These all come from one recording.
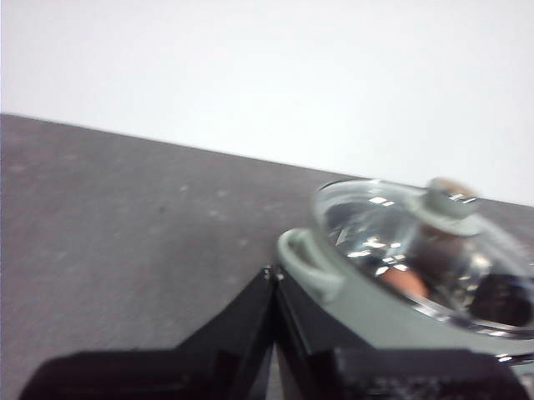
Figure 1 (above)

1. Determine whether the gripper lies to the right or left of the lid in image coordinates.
left
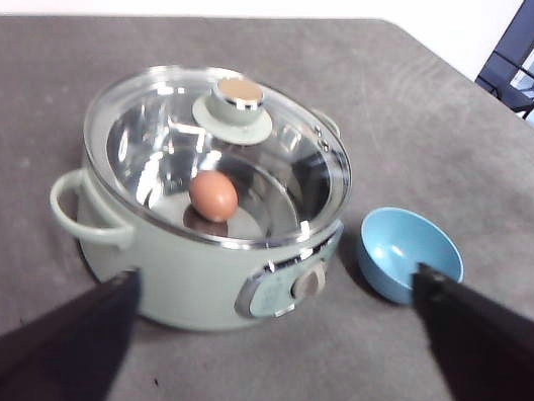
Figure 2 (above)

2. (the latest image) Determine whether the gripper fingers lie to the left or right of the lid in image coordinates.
right
